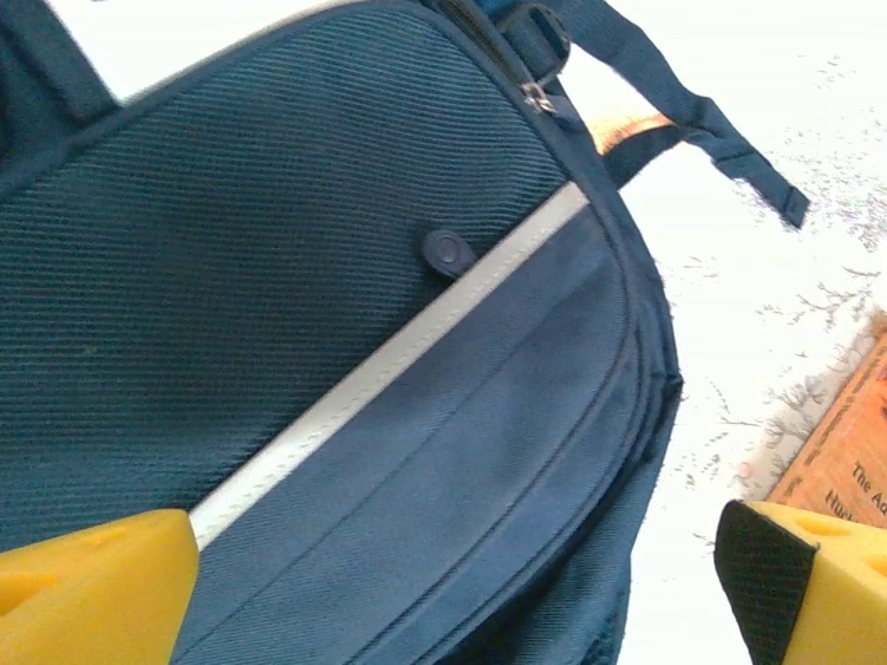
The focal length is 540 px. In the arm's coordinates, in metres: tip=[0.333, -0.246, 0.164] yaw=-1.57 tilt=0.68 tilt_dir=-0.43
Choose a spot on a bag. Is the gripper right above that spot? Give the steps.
Bag: at (334, 305)
Spot straight below the gripper: (383, 487)
Gap right in the image ~ -0.015 m
Gap up in the image ~ 0.053 m
Image right, in the arm's axes = (cos(yaw), sin(yaw)) = (cos(-1.57), sin(-1.57)) = (0.001, -1.000)
Image up, in the arm's axes = (-sin(yaw), cos(yaw)) = (1.000, 0.001)
Move = gap right * image right + gap up * image up = -0.015 * (0.001, -1.000) + 0.053 * (1.000, 0.001) = (0.053, 0.015) m
Goal = tip + move = (0.333, -0.246) + (0.053, 0.015) = (0.386, -0.231) m
Distance to move = sqrt(0.053**2 + 0.015**2) = 0.055 m
Lined up (within 0.02 m)? 0.055 >= 0.02, so no
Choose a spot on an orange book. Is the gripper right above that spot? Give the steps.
Orange book: at (836, 477)
Spot straight below the gripper: (383, 487)
Gap right in the image ~ 0.265 m
Gap up in the image ~ -0.016 m
Image right, in the arm's axes = (cos(yaw), sin(yaw)) = (cos(-1.57), sin(-1.57)) = (0.001, -1.000)
Image up, in the arm's axes = (-sin(yaw), cos(yaw)) = (1.000, 0.001)
Move = gap right * image right + gap up * image up = 0.265 * (0.001, -1.000) + (-0.016) * (1.000, 0.001) = (-0.016, -0.265) m
Goal = tip + move = (0.333, -0.246) + (-0.016, -0.265) = (0.317, -0.511) m
Distance to move = sqrt((-0.016)**2 + (-0.265)**2) = 0.265 m
Lined up (within 0.02 m)? 0.265 >= 0.02, so no
